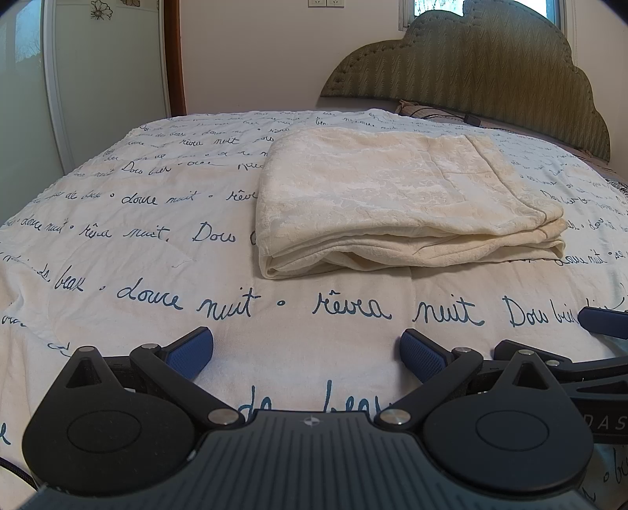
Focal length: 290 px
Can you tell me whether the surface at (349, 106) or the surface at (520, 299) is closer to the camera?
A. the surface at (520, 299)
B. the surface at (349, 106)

A

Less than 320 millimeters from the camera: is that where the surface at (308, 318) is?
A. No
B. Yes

B

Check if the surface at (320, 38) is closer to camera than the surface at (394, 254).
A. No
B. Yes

A

